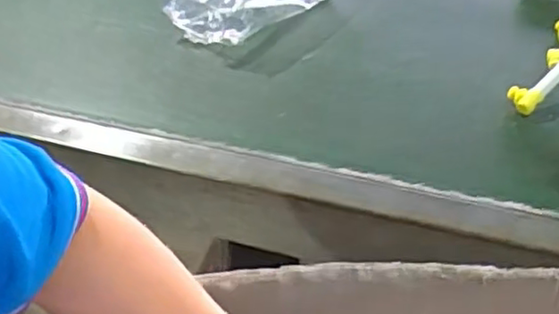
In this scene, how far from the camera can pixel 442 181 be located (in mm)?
719

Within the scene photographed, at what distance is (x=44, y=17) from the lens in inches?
41.51

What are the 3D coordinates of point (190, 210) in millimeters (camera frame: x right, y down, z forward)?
(-104, 60, 770)

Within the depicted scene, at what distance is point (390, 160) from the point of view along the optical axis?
74.6 centimetres

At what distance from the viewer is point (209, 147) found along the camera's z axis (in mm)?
778

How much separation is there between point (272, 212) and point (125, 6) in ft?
1.645

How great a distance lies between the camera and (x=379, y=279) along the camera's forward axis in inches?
19.49

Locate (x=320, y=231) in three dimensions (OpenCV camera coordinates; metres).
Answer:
(0.043, 0.080, 0.730)

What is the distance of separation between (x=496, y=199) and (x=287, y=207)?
8.63 inches

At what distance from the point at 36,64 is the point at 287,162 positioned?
47.0 centimetres

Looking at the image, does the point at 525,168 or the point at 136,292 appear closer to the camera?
the point at 136,292

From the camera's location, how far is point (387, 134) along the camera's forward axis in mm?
777

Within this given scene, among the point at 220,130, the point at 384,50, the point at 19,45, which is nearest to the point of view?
the point at 220,130

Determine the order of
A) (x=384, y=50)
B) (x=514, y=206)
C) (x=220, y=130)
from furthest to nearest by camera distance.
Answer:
1. (x=384, y=50)
2. (x=220, y=130)
3. (x=514, y=206)

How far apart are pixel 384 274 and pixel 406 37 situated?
0.513 m

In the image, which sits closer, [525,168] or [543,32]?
[525,168]

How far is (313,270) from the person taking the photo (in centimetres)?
49.5

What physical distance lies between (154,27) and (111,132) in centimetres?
25.4

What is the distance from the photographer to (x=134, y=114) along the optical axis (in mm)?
835

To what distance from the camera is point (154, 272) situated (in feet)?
1.360

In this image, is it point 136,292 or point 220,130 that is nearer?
point 136,292

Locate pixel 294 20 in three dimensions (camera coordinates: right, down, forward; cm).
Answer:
(2.2, -21.2, 99.3)

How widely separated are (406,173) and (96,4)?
0.617 meters
